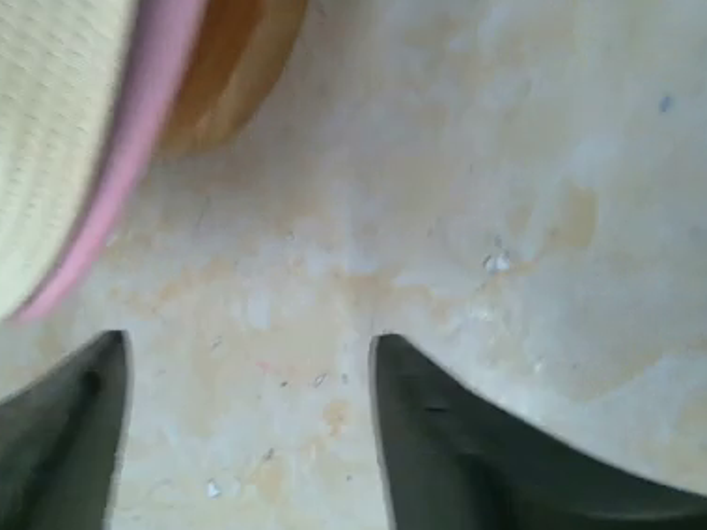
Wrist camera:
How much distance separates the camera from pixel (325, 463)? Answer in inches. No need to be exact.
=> 11 inches
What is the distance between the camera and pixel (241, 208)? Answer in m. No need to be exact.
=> 0.30 meters
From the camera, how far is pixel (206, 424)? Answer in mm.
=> 319 millimeters
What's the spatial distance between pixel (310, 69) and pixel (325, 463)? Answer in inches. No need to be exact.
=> 6 inches
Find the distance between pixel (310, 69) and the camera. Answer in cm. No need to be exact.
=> 27 centimeters
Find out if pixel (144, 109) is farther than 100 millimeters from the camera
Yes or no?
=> Yes
